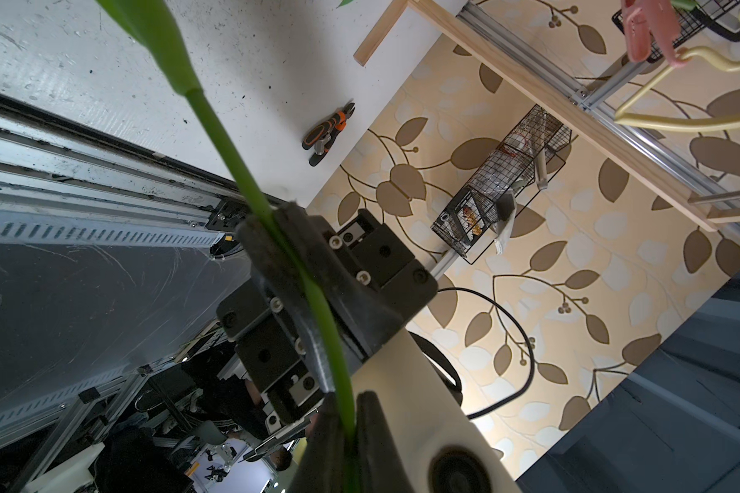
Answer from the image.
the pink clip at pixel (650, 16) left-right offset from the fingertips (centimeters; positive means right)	+21.3
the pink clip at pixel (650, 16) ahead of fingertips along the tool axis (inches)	7.3
